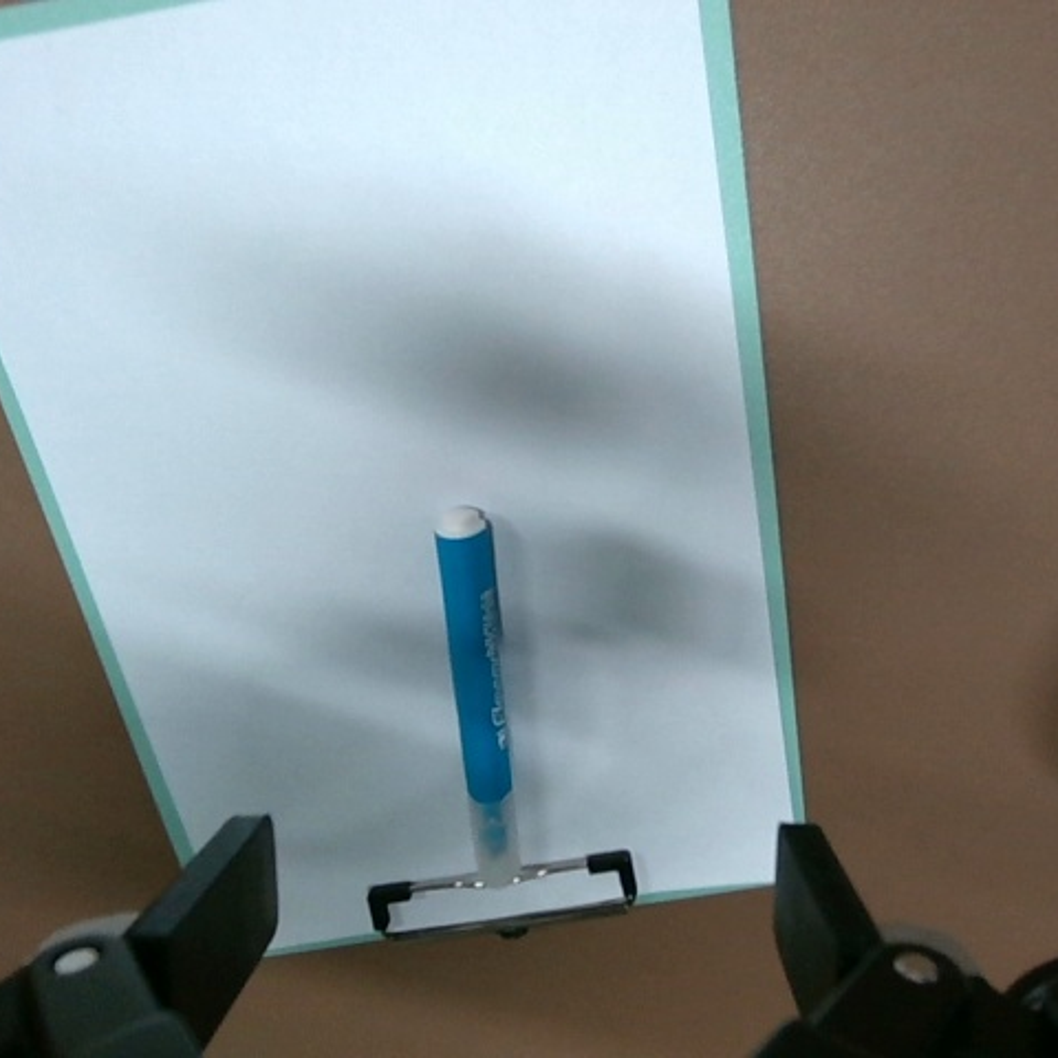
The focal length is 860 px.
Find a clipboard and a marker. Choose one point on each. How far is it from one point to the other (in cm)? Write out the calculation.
Clipboard: pixel (318, 331), depth: about 24.5 cm
Marker: pixel (472, 693), depth: about 26.8 cm
Gap across the image: about 11.6 cm
Depth gap = 26.8 - 24.5 = 2.3 cm
Total distance = sqrt(gap across the image^2 + depth gap^2) = sqrt(11.6^2 + 2.3^2) = 11.8 cm
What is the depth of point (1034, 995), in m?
0.107
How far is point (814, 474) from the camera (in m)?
0.263
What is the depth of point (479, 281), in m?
0.241
